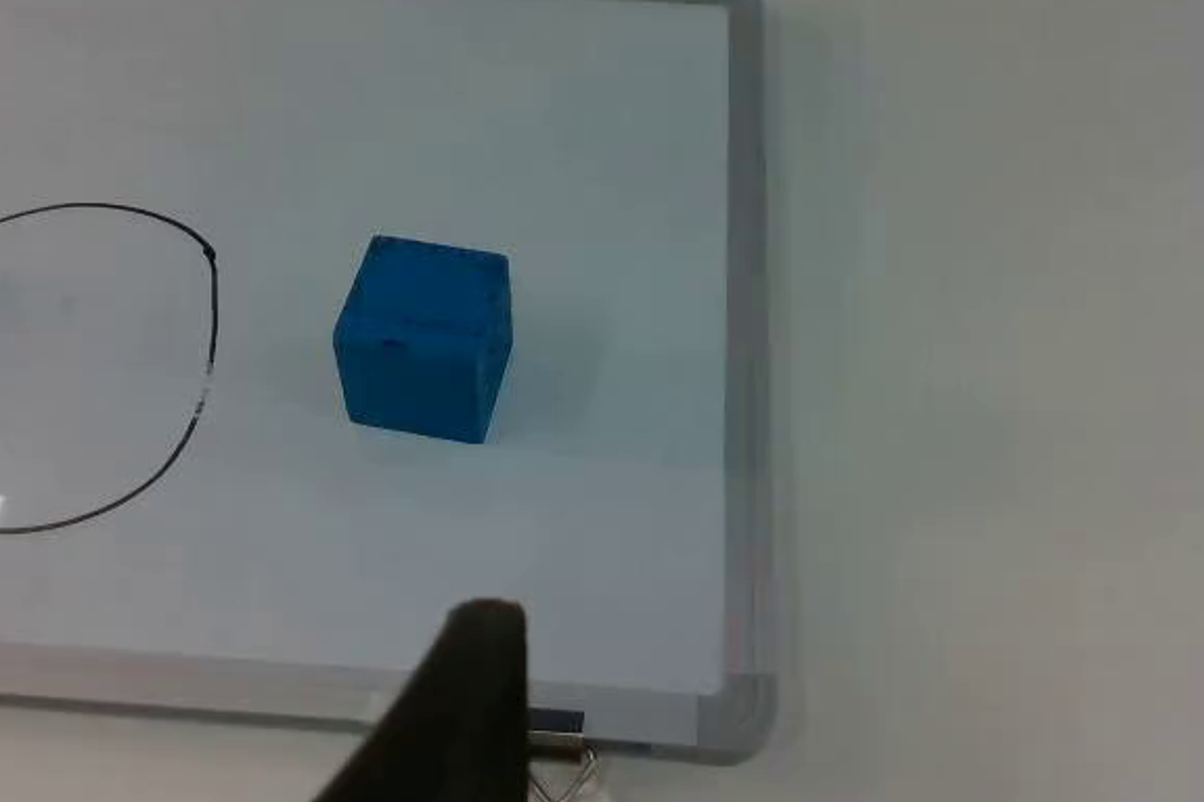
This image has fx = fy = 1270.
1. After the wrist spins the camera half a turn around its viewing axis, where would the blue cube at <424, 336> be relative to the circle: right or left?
Left
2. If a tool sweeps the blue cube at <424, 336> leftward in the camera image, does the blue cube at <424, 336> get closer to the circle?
Yes
